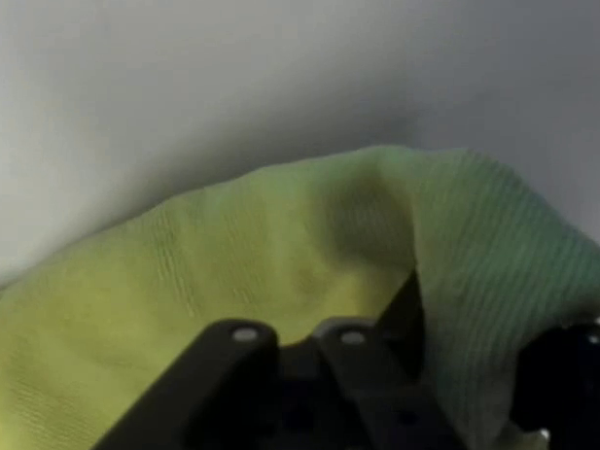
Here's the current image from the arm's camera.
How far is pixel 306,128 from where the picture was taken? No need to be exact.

10 inches

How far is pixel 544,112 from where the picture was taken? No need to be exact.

10 inches

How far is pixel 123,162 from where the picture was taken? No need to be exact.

10 inches

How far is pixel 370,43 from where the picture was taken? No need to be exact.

10 inches

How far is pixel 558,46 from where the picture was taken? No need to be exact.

10 inches

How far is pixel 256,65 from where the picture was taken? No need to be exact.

10 inches

